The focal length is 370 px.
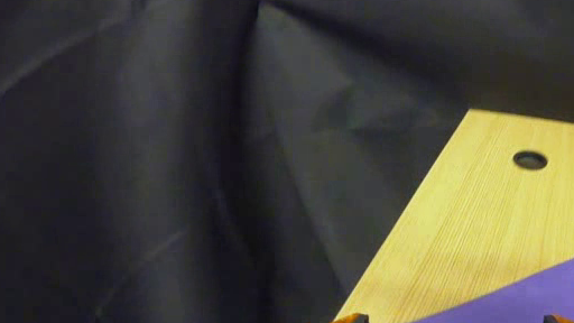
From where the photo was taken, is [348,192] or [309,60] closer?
[309,60]

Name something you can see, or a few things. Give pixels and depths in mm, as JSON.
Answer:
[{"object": "wooden table", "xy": [454, 227], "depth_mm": 405}]

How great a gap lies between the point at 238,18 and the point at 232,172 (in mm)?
341

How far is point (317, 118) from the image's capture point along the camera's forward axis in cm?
78.3

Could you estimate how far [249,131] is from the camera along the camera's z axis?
782 mm

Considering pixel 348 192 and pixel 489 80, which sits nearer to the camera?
pixel 489 80

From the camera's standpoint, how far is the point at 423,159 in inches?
30.15

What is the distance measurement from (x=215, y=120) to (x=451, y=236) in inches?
18.90

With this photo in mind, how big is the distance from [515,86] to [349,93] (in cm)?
34.5

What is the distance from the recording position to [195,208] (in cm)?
64.7

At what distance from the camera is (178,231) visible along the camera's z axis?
62.3 cm

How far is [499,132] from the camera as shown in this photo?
21.99 inches

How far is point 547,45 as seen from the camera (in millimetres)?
429

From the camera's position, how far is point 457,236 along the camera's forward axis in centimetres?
39.0

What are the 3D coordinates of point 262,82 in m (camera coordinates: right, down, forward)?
(-0.062, -0.187, 0.765)

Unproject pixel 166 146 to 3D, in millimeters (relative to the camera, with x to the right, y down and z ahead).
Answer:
(-215, -30, 600)

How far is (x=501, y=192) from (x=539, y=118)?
0.815 feet

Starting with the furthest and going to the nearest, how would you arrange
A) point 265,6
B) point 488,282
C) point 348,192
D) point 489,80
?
1. point 348,192
2. point 265,6
3. point 489,80
4. point 488,282
